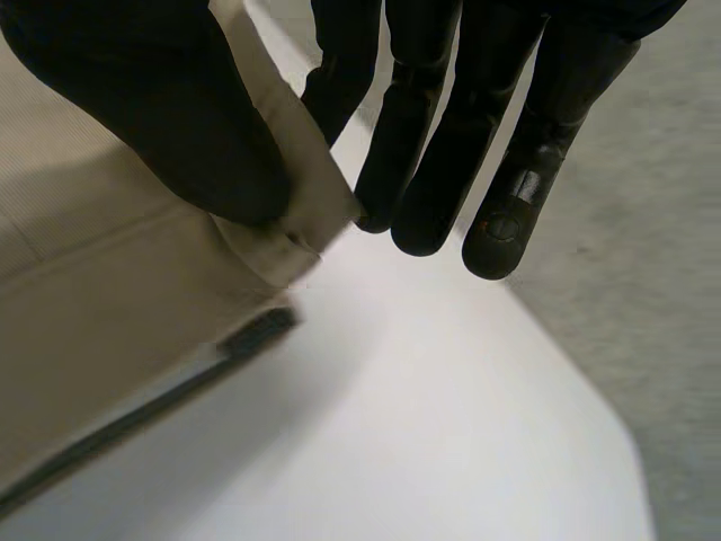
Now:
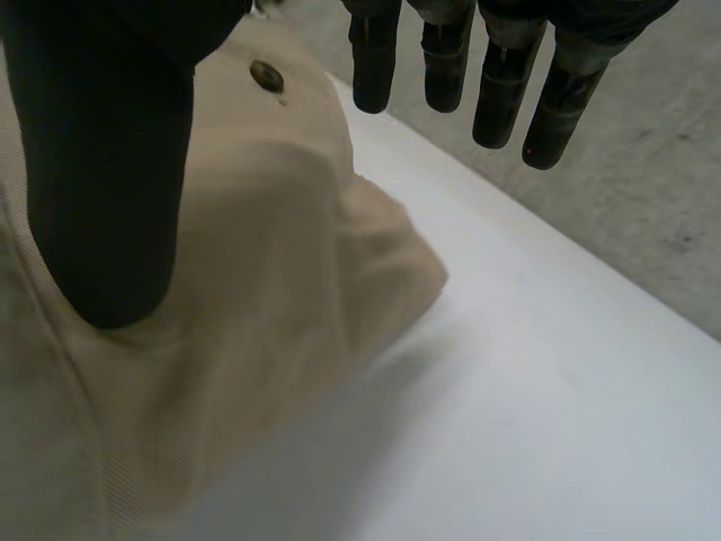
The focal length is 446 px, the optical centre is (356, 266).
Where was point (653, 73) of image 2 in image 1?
out of view
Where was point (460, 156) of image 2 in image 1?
[293, 35]
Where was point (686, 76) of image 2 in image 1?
out of view
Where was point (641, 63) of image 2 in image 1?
out of view
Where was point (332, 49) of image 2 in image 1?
out of view
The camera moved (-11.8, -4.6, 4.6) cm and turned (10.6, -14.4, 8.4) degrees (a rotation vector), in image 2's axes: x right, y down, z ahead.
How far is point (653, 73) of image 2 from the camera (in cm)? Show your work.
Same point in image 1: out of view, so can't triangulate
Depth by eye ≈ 51.4 cm
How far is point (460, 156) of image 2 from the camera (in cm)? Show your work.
Same point in image 1: (293, 35)
Lens distortion: small
Without the rotation = (293, 35) rotated by (-10.6, 14.4, -8.4) degrees = (381, 136)
Shift in x = 381 − 460 = -79 px
Pixels from centre = 381 − 356 = 25 px
Depth = (focal length × move right − pixels from centre × move ahead) / shift = (446 × (-11.8) − 25 × 4.6) / (-79) = (-5262.8 − 115) / (-79) = -5377.8 / (-79) = 68.1 cm
